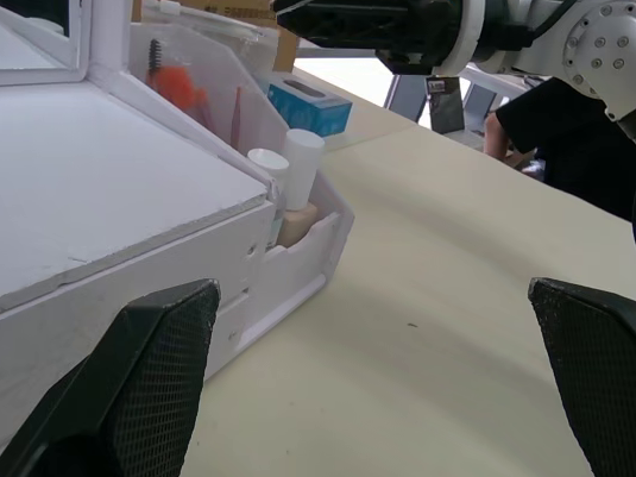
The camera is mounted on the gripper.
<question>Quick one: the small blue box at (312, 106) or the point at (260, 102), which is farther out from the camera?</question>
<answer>the small blue box at (312, 106)</answer>
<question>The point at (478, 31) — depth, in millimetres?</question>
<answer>288 mm</answer>
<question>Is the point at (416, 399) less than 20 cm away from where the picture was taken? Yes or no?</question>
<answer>no</answer>
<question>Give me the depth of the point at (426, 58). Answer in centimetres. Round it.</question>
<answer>30 cm</answer>
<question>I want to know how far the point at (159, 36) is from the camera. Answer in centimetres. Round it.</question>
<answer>34 cm</answer>
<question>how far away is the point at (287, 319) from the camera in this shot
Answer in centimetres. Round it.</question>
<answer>33 cm</answer>
